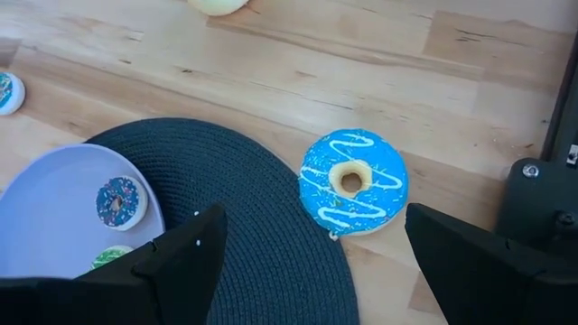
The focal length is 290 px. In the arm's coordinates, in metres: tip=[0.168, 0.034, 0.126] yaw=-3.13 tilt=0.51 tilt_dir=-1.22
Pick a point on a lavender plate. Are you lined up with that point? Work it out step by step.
Lavender plate: pixel (55, 235)
Spot straight below the gripper: (330, 206)
Gap right in the picture ≈ -0.272 m
Gap up in the picture ≈ -0.031 m
Picture right, in the arm's axes = (cos(yaw), sin(yaw)) = (cos(-3.13), sin(-3.13)) = (-1.000, -0.012)
Picture up, in the arm's axes = (-sin(yaw), cos(yaw)) = (0.012, -1.000)
Move = gap right × picture right + gap up × picture up = -0.272 × (-1.000, -0.012) + (-0.031) × (0.012, -1.000) = (0.272, 0.034) m
New position = tip + move = (0.168, 0.034) + (0.272, 0.034) = (0.440, 0.068) m
Length of the move = √(0.272² + 0.034²) = 0.274 m
Lined up (within 0.02 m)? 0.274 ≥ 0.02, so no
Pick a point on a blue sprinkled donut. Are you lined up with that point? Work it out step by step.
Blue sprinkled donut: pixel (121, 198)
Spot straight below the gripper: (330, 206)
Gap right in the picture ≈ -0.188 m
Gap up in the picture ≈ 0.006 m
Picture right, in the arm's axes = (cos(yaw), sin(yaw)) = (cos(-3.13), sin(-3.13)) = (-1.000, -0.012)
Picture up, in the arm's axes = (-sin(yaw), cos(yaw)) = (0.012, -1.000)
Move = gap right × picture right + gap up × picture up = -0.188 × (-1.000, -0.012) + 0.006 × (0.012, -1.000) = (0.188, -0.004) m
New position = tip + move = (0.168, 0.034) + (0.188, -0.004) = (0.356, 0.030) m
Length of the move = √(0.188² + (-0.004)²) = 0.188 m
Lined up (within 0.02 m)? 0.188 ≥ 0.02, so no
